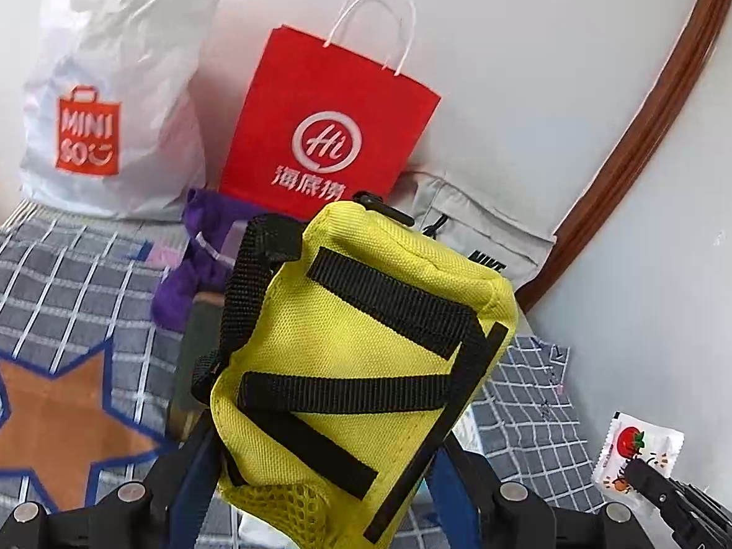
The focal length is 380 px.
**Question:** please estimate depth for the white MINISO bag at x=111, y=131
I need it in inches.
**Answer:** 12.1 inches

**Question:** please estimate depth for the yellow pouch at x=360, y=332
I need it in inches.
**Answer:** 3.8 inches

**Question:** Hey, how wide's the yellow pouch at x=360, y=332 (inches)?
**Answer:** 2.6 inches

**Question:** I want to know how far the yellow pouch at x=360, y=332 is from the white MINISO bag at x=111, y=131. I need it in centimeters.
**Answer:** 36.3 centimeters

